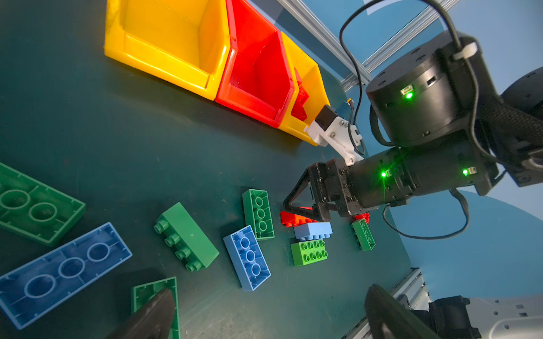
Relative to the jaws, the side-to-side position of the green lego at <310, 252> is 7.0 cm to the right.
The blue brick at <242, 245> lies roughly 14.2 cm from the fingertips.
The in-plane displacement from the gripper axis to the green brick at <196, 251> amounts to 6.4 cm to the left and 4.4 cm down.
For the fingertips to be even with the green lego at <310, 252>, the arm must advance 15.8 cm.
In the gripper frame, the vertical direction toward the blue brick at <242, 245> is down.
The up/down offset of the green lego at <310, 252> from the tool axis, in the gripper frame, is 13.2 cm down.
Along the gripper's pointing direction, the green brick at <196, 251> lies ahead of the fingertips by 7.3 cm.
